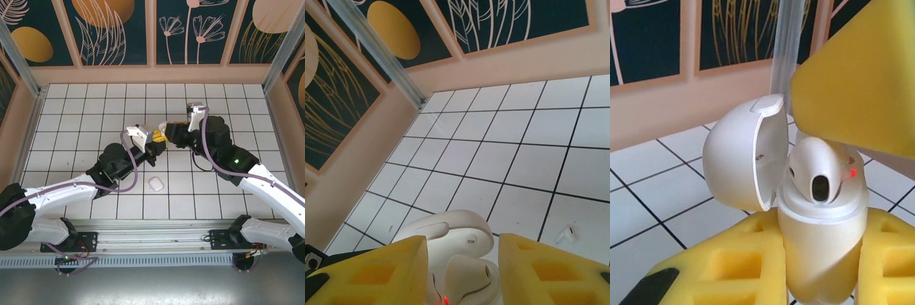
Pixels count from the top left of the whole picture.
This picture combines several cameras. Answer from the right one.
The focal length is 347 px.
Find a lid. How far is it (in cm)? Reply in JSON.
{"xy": [739, 157], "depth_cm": 6.9}
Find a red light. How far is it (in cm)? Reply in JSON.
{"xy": [852, 172], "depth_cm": 7.7}
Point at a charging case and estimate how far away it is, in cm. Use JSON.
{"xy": [818, 245], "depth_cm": 6.9}
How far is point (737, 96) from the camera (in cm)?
78.8
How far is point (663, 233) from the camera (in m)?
0.44
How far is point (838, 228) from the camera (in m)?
0.07
